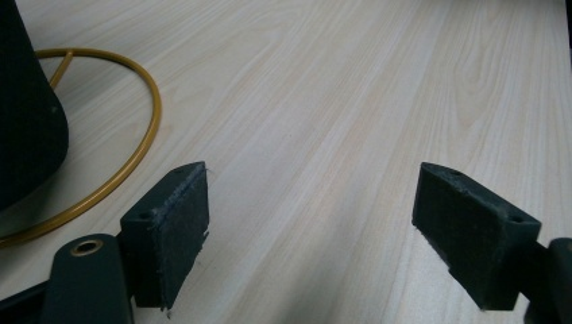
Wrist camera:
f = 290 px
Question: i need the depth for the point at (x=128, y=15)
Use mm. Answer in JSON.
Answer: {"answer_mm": 262}

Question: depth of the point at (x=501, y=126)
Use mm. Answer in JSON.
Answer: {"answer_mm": 199}

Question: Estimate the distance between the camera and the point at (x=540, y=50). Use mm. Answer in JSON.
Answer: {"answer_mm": 255}

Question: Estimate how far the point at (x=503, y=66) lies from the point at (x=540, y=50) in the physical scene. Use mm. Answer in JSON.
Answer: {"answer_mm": 50}

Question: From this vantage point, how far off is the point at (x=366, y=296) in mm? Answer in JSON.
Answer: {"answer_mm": 133}

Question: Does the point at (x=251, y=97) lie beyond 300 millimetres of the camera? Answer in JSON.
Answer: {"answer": false}

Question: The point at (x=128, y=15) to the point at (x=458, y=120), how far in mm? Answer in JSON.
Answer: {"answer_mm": 287}

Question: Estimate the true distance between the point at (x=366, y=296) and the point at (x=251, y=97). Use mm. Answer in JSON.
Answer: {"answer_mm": 142}

